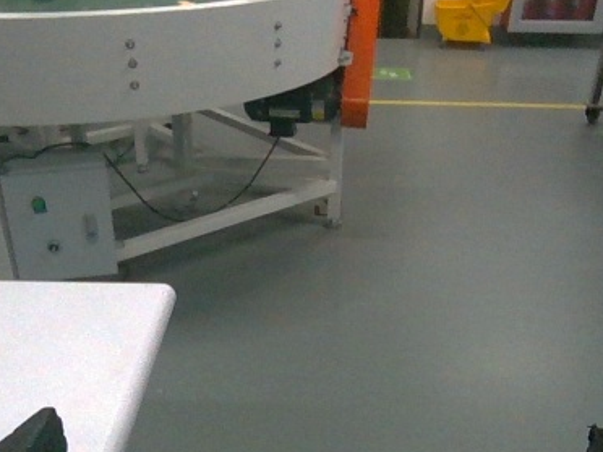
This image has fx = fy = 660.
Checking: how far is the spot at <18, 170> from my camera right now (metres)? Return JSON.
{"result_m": 1.56}
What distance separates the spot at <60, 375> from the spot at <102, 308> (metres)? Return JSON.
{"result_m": 0.09}
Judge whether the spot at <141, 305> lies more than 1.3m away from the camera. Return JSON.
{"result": false}
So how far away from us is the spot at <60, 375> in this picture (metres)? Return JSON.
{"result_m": 0.49}
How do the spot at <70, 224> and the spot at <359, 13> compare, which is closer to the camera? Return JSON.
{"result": "spot at <70, 224>"}
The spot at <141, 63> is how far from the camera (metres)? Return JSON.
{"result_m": 1.48}
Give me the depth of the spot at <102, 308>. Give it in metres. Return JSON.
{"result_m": 0.57}
